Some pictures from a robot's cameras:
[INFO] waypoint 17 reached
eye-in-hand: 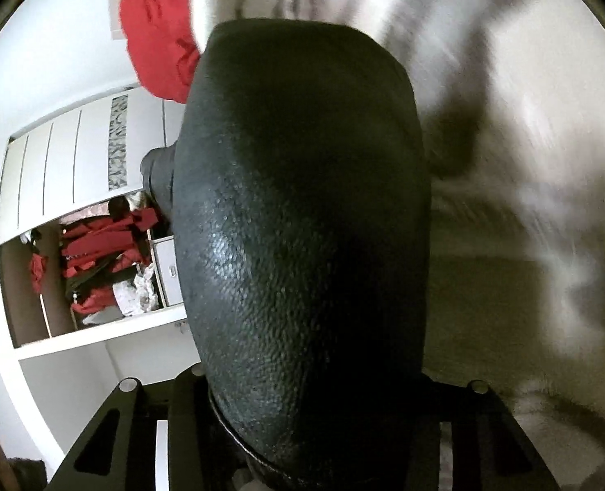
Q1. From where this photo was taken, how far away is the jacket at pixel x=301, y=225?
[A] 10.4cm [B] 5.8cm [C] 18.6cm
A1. [B] 5.8cm

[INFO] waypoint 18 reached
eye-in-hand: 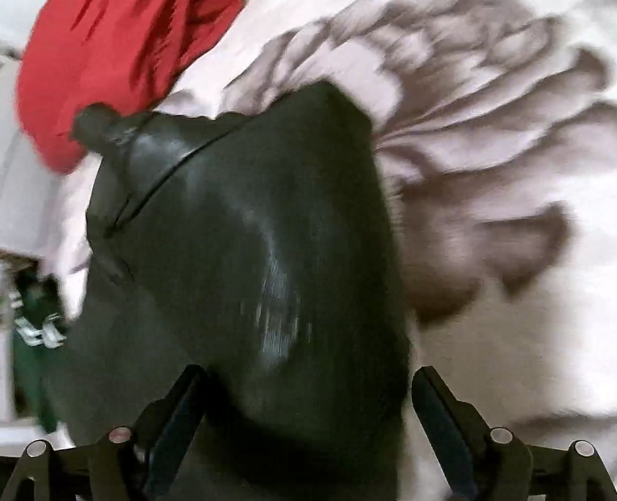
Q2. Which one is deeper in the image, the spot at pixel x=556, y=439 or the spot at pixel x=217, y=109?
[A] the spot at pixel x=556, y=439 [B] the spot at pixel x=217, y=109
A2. [B] the spot at pixel x=217, y=109

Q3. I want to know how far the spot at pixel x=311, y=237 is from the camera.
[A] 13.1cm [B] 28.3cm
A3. [A] 13.1cm

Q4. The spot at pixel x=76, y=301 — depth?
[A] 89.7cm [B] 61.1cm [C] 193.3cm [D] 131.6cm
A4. [B] 61.1cm

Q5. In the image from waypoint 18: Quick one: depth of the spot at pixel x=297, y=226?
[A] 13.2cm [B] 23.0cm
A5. [A] 13.2cm

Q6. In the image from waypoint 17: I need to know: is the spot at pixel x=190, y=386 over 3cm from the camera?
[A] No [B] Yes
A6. [B] Yes

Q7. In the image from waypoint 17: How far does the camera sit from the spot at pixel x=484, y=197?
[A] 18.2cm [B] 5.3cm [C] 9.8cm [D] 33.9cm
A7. [A] 18.2cm

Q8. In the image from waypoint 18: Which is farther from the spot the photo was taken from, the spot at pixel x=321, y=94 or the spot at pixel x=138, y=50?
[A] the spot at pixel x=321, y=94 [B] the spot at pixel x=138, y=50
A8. [B] the spot at pixel x=138, y=50

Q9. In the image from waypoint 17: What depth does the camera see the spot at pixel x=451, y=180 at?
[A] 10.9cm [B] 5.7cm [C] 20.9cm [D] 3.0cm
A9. [C] 20.9cm

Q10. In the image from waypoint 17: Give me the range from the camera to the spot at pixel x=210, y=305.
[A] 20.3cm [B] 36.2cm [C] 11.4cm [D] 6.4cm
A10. [D] 6.4cm

